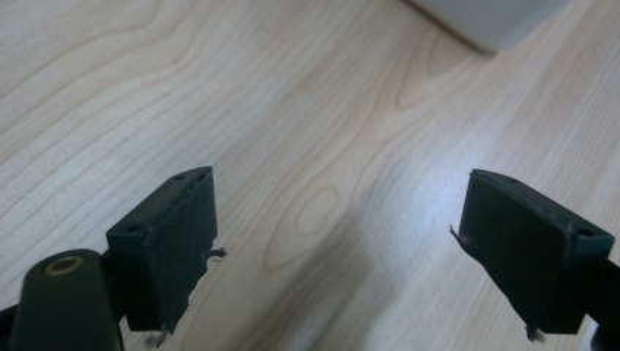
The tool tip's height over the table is 25mm.
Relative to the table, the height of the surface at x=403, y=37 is 0mm.
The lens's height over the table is 134mm.
